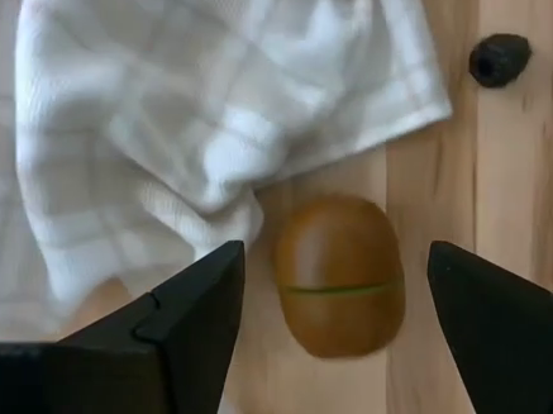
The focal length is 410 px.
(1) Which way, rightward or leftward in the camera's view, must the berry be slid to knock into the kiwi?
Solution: Leftward.
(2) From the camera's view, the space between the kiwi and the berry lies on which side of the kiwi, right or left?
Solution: Right.
